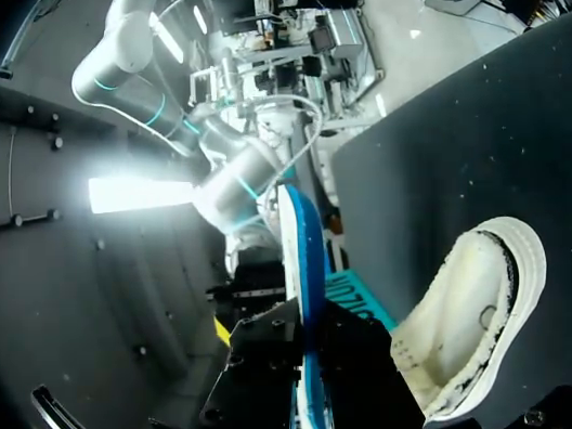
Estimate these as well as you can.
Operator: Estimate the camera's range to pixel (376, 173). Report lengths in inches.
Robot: Maybe 14.4 in.
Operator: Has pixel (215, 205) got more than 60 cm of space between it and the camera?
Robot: No.
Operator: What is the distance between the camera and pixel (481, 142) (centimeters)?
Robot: Maybe 12.5 cm.
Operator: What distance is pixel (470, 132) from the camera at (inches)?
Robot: 5.3 in, roughly.
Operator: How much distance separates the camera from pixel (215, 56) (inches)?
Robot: About 183.2 in from the camera.
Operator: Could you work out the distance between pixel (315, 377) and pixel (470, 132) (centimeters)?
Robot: Somewhere around 20.6 cm.
